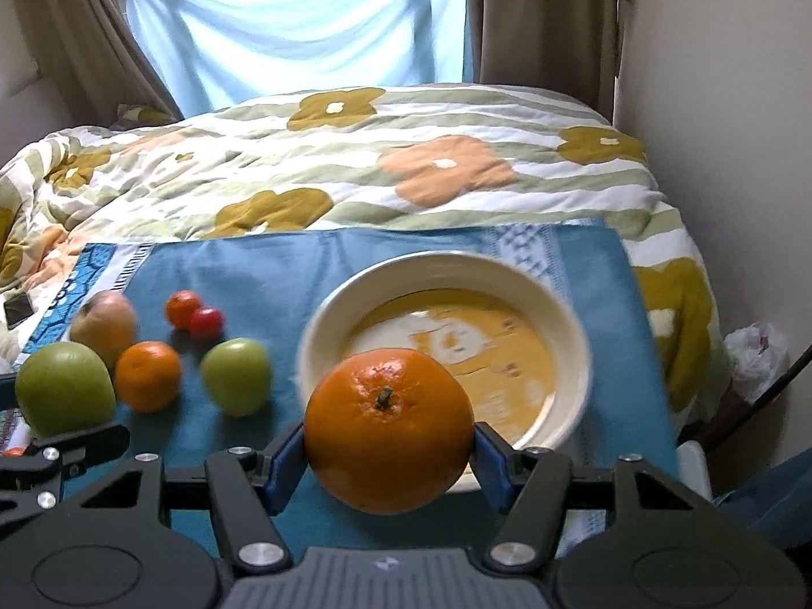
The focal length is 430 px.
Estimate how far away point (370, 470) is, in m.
0.114
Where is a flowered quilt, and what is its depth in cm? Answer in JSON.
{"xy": [441, 155], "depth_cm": 87.4}
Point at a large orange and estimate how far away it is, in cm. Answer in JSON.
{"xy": [387, 422], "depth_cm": 11.5}
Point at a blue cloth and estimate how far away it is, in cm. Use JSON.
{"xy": [269, 282], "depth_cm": 39.8}
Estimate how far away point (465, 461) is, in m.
0.124
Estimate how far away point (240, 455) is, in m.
0.098
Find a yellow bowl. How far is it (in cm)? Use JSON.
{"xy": [384, 282], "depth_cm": 34.6}
